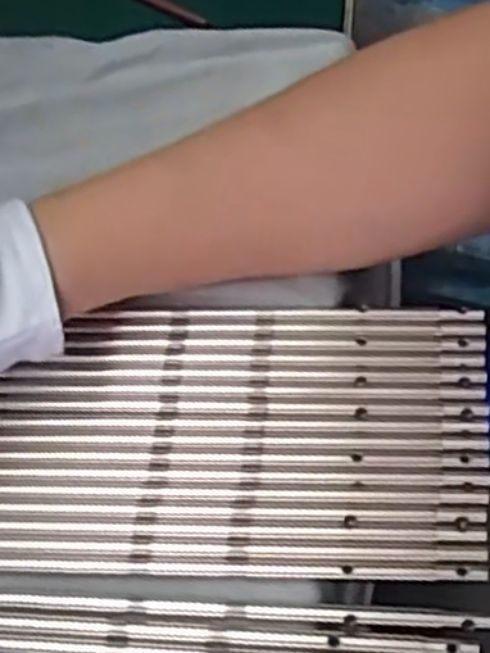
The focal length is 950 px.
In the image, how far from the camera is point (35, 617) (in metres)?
0.291

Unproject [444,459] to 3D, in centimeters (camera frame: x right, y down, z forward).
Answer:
(6.4, 4.3, 31.0)

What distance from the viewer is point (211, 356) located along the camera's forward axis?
0.330 metres

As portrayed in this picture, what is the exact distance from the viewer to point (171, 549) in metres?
0.300

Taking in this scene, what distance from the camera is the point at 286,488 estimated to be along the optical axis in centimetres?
30.8

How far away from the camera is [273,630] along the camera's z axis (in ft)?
0.940

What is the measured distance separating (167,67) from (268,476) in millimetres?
176

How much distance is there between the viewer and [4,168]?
37.3 cm

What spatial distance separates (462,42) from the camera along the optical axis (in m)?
0.329

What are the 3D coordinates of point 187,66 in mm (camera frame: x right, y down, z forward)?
(-24, -107, 385)

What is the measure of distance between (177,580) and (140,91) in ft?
0.642

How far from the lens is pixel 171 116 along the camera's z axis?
0.383m

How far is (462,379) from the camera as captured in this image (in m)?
0.323

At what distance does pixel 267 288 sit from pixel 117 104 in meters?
0.105

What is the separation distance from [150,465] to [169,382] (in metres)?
0.030

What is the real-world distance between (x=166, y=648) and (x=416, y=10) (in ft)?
2.279

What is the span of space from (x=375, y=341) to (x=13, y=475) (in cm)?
13.1

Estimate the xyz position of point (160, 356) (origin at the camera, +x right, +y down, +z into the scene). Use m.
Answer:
(-0.030, 0.010, 0.331)
